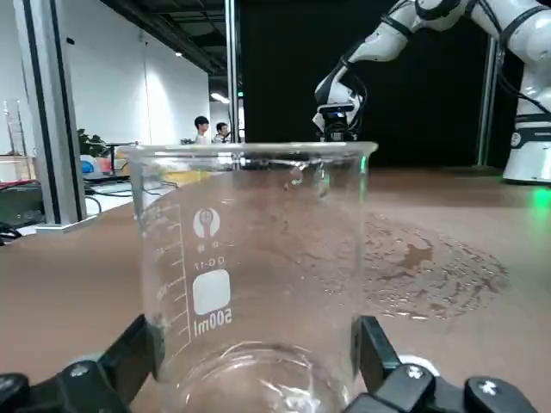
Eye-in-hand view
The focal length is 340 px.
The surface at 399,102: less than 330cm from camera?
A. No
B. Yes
B
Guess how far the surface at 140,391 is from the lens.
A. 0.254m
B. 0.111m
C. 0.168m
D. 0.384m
C
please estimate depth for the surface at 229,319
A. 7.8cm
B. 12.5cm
B
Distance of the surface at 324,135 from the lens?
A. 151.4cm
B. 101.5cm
B
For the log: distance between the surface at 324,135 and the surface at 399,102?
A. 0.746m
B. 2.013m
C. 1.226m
A
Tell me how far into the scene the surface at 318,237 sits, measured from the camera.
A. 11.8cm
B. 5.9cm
A
